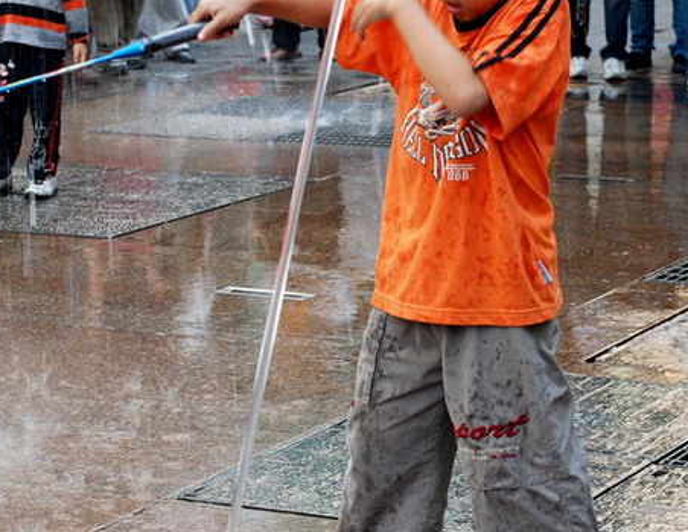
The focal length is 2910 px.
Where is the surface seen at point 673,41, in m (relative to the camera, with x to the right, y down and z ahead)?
(2.50, -1.70, 22.13)

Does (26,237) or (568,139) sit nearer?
(26,237)

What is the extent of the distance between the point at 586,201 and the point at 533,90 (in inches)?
289

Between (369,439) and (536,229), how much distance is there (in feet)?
1.74

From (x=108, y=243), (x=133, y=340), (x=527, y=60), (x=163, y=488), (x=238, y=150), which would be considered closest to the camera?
(x=527, y=60)

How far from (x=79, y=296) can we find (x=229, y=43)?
41.6ft

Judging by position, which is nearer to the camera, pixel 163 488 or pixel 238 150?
pixel 163 488

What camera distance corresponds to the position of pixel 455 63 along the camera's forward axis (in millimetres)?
5024

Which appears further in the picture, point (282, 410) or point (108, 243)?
point (108, 243)

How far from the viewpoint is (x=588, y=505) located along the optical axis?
535 centimetres

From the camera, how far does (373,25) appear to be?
5529mm

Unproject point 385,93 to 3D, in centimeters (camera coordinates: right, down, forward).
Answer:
(26, -108, 1822)

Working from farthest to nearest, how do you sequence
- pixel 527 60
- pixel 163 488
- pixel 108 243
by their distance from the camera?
pixel 108 243 > pixel 163 488 > pixel 527 60

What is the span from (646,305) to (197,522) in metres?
3.36

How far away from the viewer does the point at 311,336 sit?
360 inches

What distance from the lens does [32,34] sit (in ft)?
43.2

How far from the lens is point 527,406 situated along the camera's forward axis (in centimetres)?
527

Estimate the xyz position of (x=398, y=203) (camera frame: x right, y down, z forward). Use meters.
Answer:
(0.10, -0.12, 5.47)

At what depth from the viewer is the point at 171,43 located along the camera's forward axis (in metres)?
5.35

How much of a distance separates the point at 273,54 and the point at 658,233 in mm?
10001

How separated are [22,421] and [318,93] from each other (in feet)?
8.94

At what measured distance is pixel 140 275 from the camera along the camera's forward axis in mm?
10498

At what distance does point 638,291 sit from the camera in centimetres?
995
